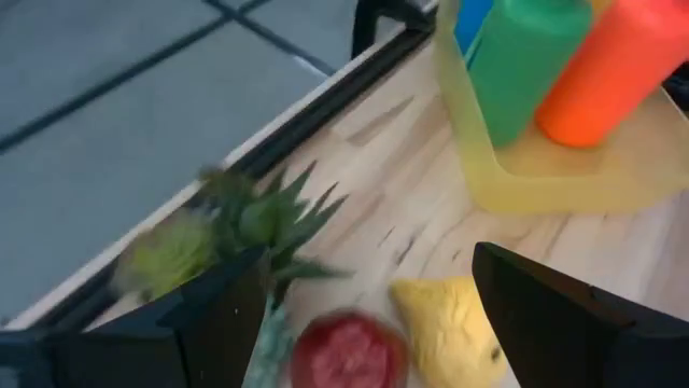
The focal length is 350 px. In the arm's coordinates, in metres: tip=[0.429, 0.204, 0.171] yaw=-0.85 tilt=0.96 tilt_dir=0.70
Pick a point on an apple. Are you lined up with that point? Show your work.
Apple: at (347, 350)
Going straight down, the gripper lands at: (361, 335)
Offset right in the image ≈ -0.008 m
Offset up in the image ≈ -0.008 m
Image right, in the arm's axes = (cos(yaw), sin(yaw)) = (cos(-0.85), sin(-0.85)) = (0.660, -0.751)
Image up, in the arm's axes = (-sin(yaw), cos(yaw)) = (0.751, 0.660)
Move = offset right * image right + offset up * image up = -0.008 * (0.660, -0.751) + (-0.008) * (0.751, 0.660) = (-0.011, 0.001) m
New position = tip + move = (0.429, 0.204) + (-0.011, 0.001) = (0.418, 0.205) m
Length of the move = sqrt((-0.011)^2 + 0.001^2) = 0.011 m
Lined up (within 0.02 m)? 0.011 < 0.02, so yes
